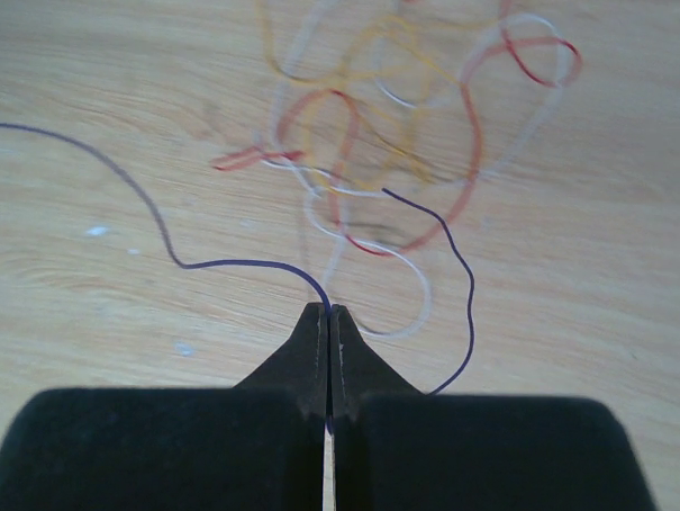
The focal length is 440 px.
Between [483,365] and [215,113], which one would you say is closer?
[483,365]

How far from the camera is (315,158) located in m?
0.327

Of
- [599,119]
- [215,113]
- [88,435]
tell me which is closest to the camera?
[88,435]

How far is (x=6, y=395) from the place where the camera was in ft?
1.168

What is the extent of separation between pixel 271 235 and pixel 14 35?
269 millimetres

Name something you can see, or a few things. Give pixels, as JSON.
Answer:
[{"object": "dark wire", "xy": [239, 262]}]

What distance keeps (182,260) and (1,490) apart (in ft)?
1.067

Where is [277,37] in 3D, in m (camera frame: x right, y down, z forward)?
(-0.047, -0.163, 0.331)

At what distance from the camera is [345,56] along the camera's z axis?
32.5 cm

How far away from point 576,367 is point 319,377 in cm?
28.4

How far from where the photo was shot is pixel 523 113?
0.310 meters

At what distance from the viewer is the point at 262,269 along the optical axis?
13.04 inches

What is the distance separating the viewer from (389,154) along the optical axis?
32.1 centimetres

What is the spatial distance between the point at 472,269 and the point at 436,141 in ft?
0.312

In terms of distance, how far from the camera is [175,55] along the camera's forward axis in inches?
13.40

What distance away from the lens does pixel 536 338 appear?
1.012ft

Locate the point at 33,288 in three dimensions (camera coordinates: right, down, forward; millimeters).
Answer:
(-248, 27, 354)

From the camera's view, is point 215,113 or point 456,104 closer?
point 456,104
